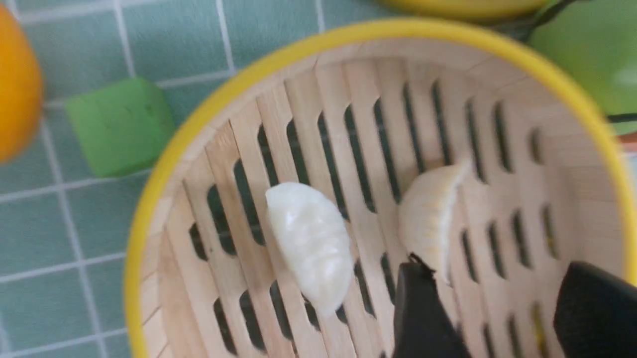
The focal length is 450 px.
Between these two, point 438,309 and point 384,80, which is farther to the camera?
point 384,80

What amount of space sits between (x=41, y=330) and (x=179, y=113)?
0.477 ft

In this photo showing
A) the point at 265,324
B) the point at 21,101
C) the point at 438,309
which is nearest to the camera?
the point at 438,309

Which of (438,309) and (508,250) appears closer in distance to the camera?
(438,309)

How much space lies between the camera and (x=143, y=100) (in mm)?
214

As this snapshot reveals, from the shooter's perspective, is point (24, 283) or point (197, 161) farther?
point (24, 283)

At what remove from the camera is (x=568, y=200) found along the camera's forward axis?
24.1 cm

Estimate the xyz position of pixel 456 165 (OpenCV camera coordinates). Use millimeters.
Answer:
(69, -10, 231)

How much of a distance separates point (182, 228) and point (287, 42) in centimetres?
11.5

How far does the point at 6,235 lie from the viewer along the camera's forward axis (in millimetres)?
248

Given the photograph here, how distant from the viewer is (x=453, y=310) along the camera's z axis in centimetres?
24.4

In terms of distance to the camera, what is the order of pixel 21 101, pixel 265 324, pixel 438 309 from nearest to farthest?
pixel 438 309 → pixel 21 101 → pixel 265 324

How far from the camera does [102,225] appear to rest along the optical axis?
0.25 m

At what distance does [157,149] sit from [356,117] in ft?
0.33

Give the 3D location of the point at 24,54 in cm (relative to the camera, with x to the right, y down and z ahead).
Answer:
(-13.1, -5.8, 20.0)

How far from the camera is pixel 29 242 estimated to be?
0.25 m

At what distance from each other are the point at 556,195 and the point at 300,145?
0.14 meters

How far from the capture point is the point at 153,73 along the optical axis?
0.24 m

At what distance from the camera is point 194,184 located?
22.1 cm

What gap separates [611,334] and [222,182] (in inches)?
6.94

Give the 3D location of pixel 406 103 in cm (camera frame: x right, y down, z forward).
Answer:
(4.5, -4.2, 23.4)

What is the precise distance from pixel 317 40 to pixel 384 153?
0.238ft

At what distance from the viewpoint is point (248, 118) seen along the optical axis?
0.729ft
